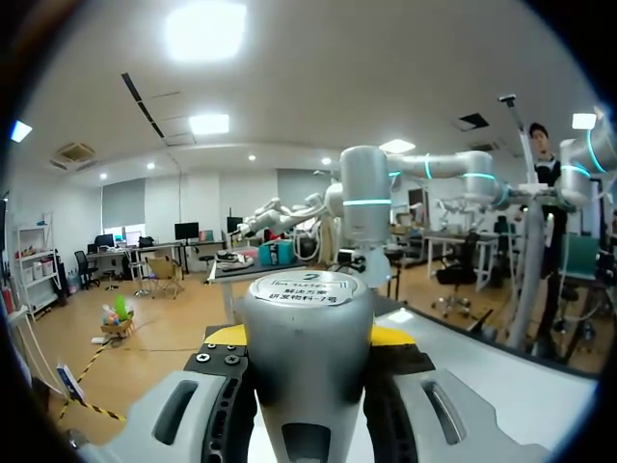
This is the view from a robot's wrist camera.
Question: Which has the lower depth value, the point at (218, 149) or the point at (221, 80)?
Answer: The point at (221, 80) is nearer.

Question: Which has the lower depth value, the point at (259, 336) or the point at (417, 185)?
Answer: Should be the point at (259, 336).

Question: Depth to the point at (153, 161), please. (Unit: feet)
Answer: Somewhere near 9.8 feet.

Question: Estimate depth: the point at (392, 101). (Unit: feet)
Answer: Roughly 7.1 feet from the viewpoint.

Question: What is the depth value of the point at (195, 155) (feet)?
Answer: Approximately 11.0 feet.

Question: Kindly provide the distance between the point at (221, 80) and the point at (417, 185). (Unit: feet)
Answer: Somewhere around 17.8 feet.

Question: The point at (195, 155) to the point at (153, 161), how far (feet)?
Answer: Close to 3.2 feet.

